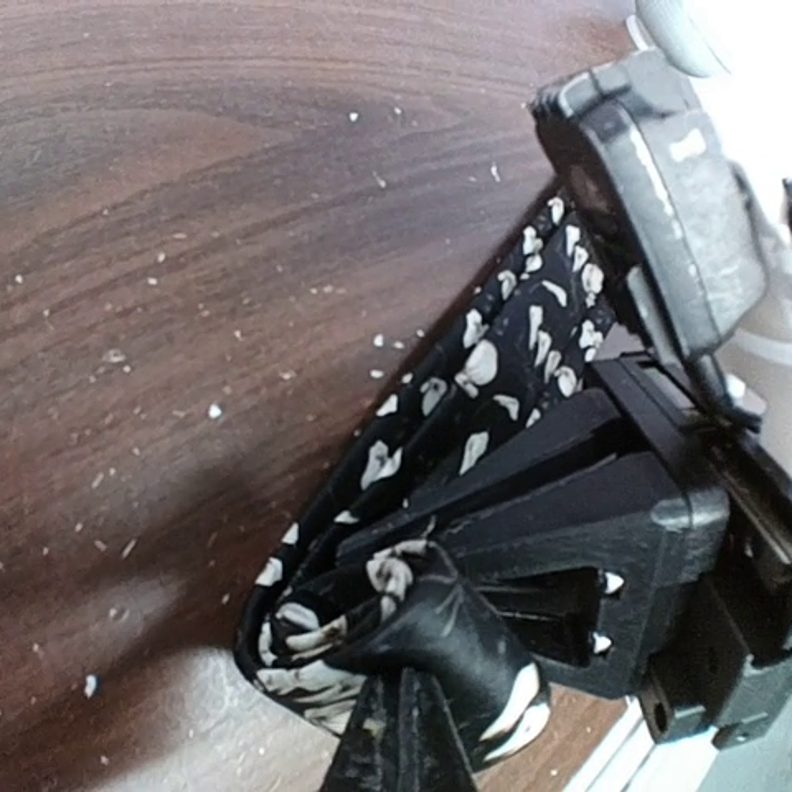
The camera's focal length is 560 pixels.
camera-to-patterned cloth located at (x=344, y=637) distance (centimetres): 9.4
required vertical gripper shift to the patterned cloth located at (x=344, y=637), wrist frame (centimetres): 1.0 up
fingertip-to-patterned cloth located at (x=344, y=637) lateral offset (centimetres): 1.0 left
